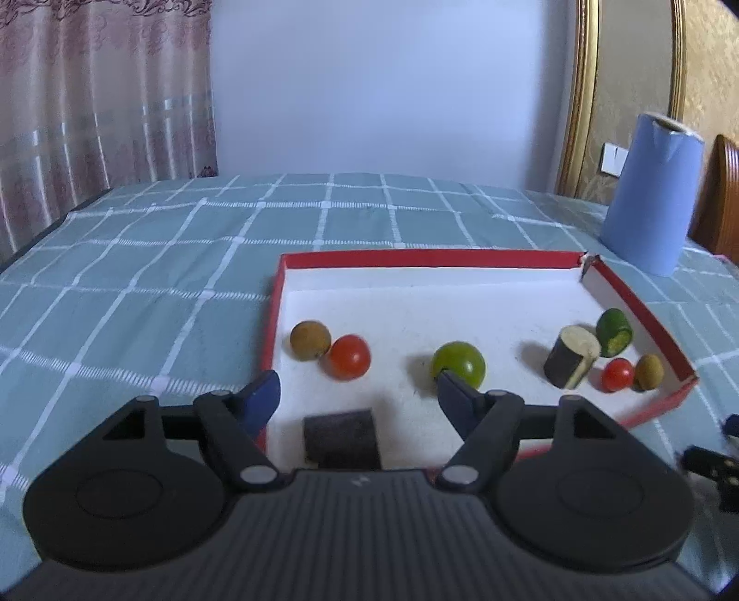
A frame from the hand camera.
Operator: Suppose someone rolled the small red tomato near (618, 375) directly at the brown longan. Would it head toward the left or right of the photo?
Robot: left
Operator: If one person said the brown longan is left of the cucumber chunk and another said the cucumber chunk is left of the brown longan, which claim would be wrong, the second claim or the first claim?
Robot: the second claim
